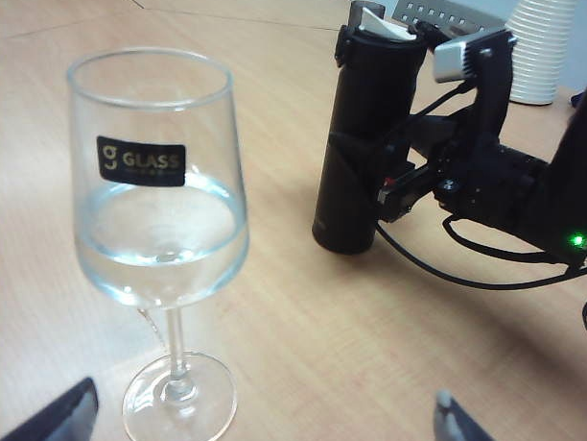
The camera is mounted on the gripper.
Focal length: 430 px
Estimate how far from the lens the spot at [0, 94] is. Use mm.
647 millimeters.
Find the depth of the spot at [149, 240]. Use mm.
172 millimeters.
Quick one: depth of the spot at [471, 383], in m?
0.330 meters.
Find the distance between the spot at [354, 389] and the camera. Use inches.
12.5 inches.
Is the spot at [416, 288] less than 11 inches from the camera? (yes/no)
No.
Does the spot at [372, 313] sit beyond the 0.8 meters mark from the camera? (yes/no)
No.
